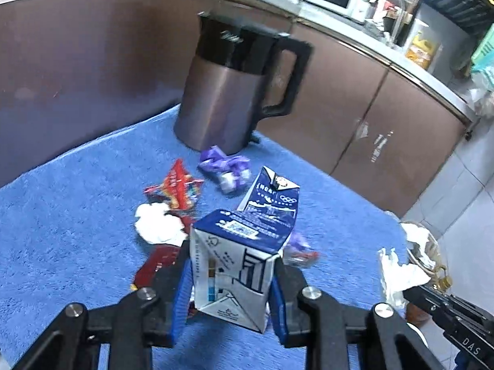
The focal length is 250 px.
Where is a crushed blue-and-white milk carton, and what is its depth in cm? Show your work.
Location: (236, 247)
Edge pixels: (191, 229), (281, 254)
Apparent size = sqrt((281 - 191)^2 + (254 - 229)^2) = 93 px
Actual size: about 3.9 cm
Distance = focal length * actual size / apparent size = 250 * 3.9 / 93 = 10.5 cm
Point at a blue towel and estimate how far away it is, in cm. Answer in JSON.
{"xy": [51, 240], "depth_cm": 23.6}
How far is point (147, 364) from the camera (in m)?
0.049
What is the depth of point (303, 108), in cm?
107.8
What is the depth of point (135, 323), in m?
0.062
